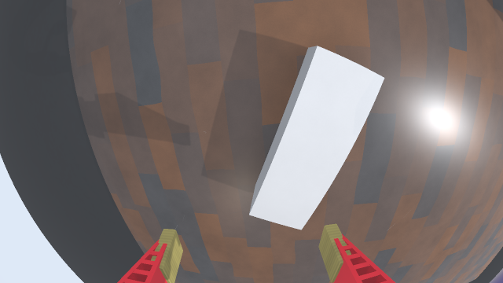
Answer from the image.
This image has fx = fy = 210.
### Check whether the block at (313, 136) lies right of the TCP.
Yes

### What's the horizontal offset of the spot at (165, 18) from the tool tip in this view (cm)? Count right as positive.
-7.9

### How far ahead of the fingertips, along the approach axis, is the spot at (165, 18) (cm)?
11.6

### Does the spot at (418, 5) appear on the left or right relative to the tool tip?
right

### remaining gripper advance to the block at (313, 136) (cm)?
5.1

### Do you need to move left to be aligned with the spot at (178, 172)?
Yes

